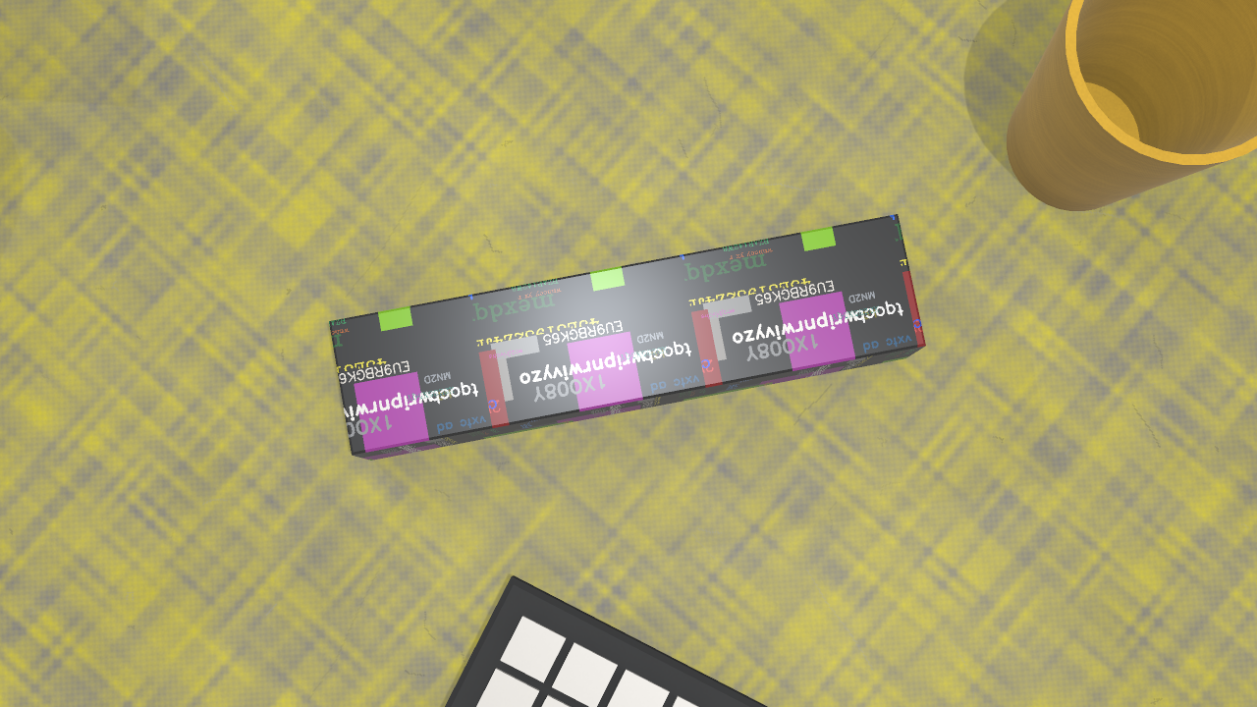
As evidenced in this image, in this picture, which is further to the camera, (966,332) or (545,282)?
(966,332)

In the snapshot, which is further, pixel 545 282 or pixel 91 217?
pixel 91 217

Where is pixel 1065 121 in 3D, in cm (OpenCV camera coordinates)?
(12.8, -6.8, 45.6)

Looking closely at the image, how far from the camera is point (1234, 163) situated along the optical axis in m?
0.543

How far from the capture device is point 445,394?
0.496 metres

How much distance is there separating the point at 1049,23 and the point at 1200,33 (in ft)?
0.252

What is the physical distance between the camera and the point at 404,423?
19.47 inches

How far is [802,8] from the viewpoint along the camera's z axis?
0.550m

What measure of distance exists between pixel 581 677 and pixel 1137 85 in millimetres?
273

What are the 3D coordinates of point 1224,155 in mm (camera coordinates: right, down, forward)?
(165, -55, 429)

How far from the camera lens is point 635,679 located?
0.507 metres

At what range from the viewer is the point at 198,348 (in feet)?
1.761

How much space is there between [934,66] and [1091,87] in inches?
2.16

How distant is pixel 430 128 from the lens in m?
0.546

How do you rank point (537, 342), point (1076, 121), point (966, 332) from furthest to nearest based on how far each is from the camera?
point (966, 332), point (537, 342), point (1076, 121)

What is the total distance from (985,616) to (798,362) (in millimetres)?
112

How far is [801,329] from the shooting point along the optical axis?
19.59 inches

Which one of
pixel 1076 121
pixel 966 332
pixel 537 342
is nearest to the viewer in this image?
pixel 1076 121

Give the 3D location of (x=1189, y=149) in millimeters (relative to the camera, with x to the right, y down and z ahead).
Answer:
(177, -64, 491)

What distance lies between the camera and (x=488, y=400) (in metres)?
0.495

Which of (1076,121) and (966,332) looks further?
(966,332)

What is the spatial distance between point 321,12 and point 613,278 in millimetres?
151

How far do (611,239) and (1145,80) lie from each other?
0.188 m
